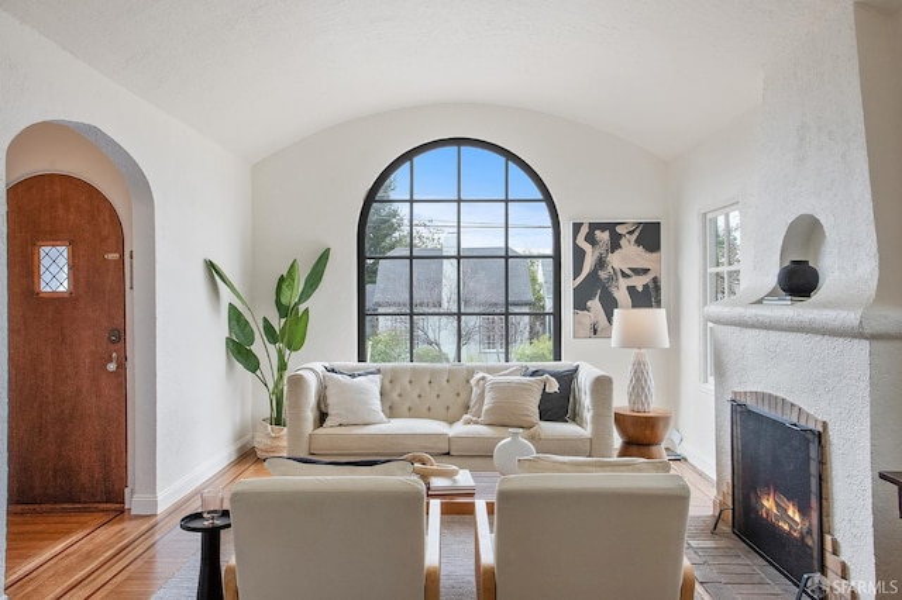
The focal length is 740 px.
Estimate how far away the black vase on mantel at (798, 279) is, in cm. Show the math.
Opposite edges: (776, 278), (819, 278)
Real size: about 19.9 cm
Size in the image = 819 - 776 = 43 px
Depth = focal length * real size / size in the image = 740 * 19.9 / 43 = 342.5 cm
